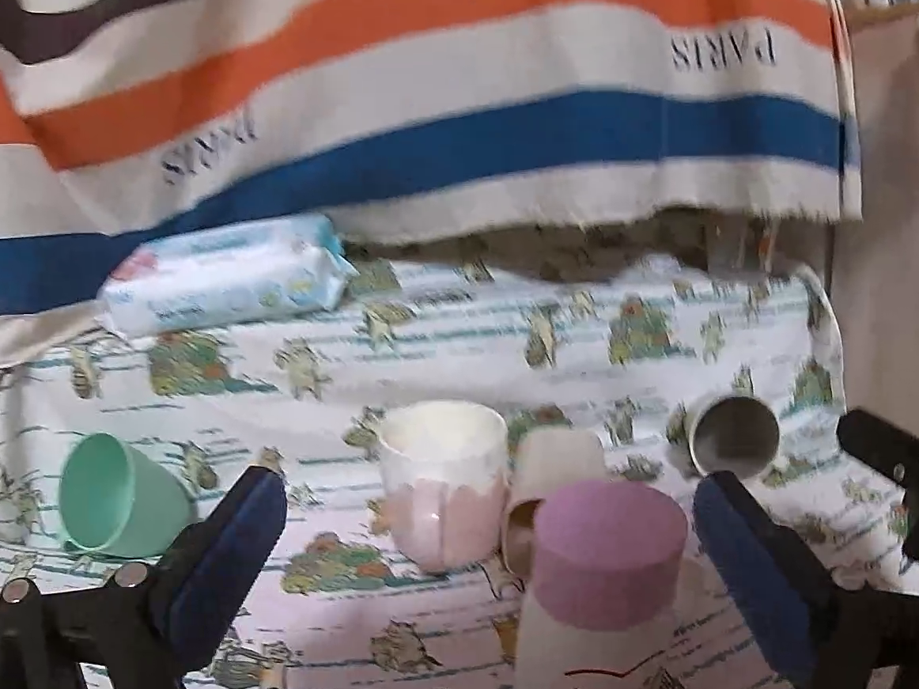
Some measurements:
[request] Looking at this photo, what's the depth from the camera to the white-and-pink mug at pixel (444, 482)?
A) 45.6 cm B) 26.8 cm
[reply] B
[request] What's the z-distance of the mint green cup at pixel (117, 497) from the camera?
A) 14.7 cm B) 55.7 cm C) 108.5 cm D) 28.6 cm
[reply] D
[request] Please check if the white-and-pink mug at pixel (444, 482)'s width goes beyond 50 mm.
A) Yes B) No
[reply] A
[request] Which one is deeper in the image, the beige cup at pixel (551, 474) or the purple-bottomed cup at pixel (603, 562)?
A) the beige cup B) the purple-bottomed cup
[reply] A
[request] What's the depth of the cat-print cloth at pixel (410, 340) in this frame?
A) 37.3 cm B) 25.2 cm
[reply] A
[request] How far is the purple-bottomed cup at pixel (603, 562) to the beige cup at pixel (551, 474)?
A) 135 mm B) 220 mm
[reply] A
